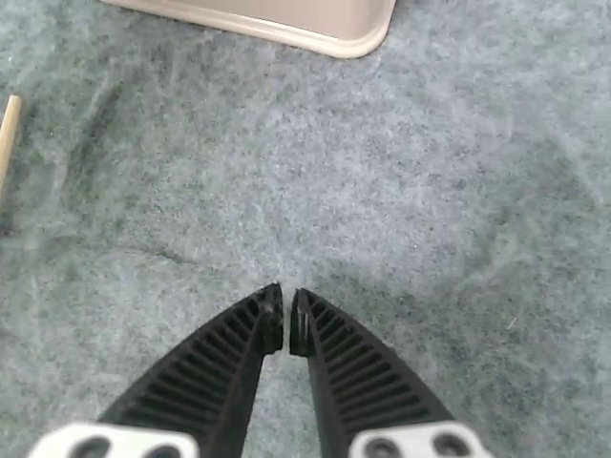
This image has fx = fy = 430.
Question: What's the camera's distance to the spot at (498, 306)? Tell me briefly.
Answer: Maybe 0.152 m.

Question: Let me know the depth of the spot at (121, 100). Answer in a sentence.
Answer: It's about 0.187 m away.

Question: What's the distance to the spot at (101, 141) from the camera position? Tell me briefly.
Answer: Maybe 0.182 m.

Question: Tell me the distance from the viewpoint to the spot at (275, 28). Tell me briefly.
Answer: Around 0.190 m.

